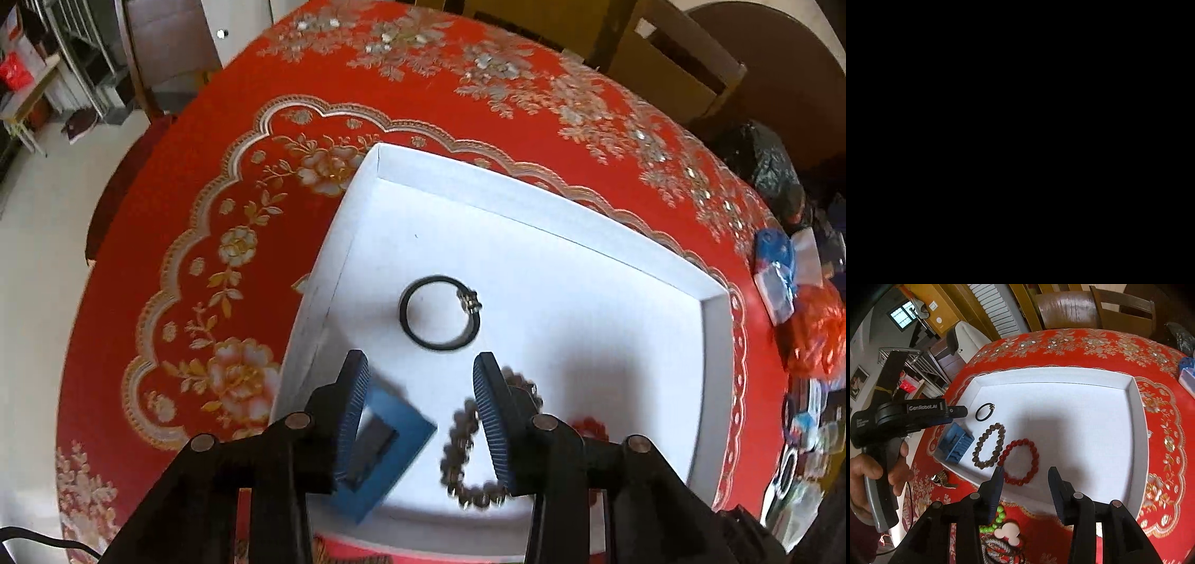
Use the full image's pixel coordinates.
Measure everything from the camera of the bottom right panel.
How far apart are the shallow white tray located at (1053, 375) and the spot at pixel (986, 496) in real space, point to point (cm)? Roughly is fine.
It's about 22 cm.
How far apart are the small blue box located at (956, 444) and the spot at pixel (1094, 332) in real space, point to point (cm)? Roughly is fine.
It's about 48 cm.
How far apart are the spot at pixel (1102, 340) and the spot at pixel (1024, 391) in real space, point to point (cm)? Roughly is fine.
It's about 28 cm.
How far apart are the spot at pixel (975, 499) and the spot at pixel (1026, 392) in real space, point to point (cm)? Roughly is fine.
It's about 21 cm.
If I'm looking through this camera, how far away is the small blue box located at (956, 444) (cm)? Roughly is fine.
Somewhere near 21 cm.
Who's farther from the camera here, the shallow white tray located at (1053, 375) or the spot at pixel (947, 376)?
The spot at pixel (947, 376) sits farther back.
